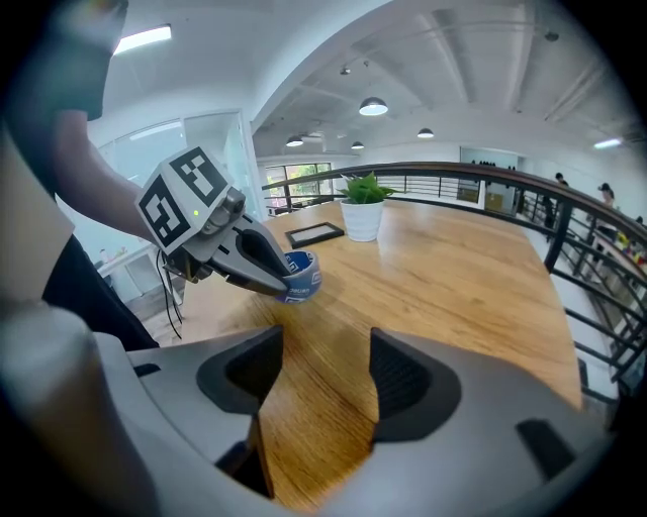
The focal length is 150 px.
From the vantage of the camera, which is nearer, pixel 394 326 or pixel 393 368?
pixel 393 368

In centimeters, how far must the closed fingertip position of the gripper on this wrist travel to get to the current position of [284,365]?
8.0

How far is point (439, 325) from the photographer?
151 mm

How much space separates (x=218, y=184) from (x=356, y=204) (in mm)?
265

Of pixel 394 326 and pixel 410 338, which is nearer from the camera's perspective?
pixel 410 338

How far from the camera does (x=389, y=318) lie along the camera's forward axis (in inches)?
6.92

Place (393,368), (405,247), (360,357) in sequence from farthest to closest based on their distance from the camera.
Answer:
(405,247) > (360,357) > (393,368)

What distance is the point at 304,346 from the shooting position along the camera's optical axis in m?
0.156

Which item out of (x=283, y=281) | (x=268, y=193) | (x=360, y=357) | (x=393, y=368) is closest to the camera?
(x=393, y=368)

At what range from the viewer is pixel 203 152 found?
11.8 cm

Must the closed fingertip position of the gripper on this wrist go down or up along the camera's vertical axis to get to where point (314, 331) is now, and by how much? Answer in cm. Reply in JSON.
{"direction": "down", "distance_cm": 4.0}

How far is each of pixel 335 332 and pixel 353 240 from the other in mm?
263

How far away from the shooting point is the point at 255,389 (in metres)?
0.060

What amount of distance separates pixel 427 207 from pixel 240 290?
32.44 inches

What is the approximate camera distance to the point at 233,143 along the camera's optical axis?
2297mm

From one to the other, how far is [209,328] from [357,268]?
26.5 centimetres

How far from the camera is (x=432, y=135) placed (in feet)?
10.748

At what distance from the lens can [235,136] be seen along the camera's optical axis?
213.4cm

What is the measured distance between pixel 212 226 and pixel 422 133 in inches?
226.59

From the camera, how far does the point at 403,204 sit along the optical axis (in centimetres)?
73.0

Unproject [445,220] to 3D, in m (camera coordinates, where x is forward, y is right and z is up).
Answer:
(0.468, 0.437, 0.126)

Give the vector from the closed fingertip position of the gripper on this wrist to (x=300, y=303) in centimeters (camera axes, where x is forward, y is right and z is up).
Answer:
(11.1, -3.0, -1.9)

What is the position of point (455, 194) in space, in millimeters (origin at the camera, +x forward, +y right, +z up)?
(4019, 4360, 2040)

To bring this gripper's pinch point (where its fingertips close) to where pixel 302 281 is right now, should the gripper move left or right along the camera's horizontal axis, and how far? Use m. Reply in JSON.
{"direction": "left", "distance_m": 0.024}

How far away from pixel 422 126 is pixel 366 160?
8.119ft

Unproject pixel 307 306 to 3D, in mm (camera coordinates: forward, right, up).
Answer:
(211, -25, -74)
